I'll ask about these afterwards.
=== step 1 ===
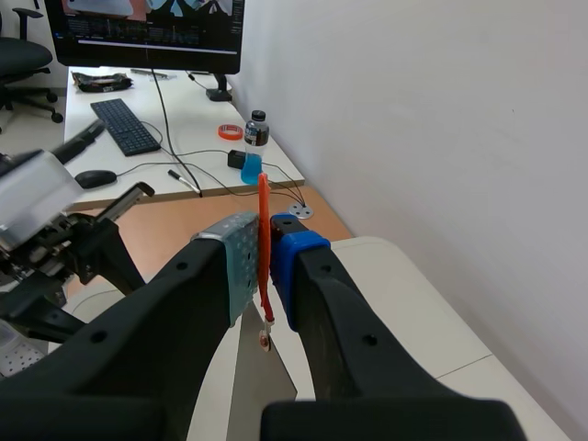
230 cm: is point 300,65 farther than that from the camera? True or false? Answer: false
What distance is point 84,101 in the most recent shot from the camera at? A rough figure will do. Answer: 135 cm
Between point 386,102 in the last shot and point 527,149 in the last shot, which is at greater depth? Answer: point 386,102 in the last shot
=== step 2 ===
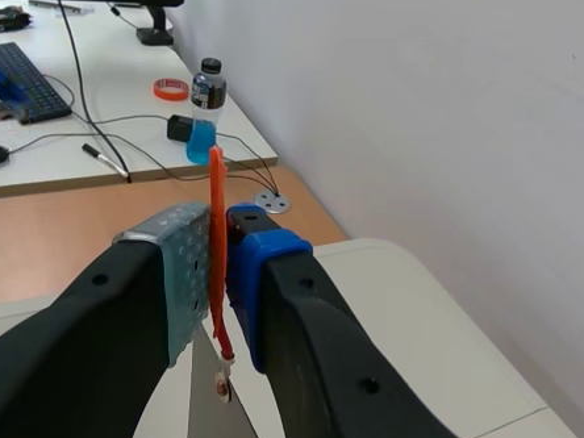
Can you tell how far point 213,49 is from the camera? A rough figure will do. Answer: 146 cm
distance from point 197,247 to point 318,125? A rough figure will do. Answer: 96 cm
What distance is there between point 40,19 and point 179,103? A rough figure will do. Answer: 64 cm
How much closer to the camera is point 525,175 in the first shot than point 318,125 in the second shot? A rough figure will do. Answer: 49 cm
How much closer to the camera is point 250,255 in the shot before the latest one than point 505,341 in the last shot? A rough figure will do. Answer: 61 cm
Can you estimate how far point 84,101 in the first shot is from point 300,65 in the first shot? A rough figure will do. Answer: 85 cm
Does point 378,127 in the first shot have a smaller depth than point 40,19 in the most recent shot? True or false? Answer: true
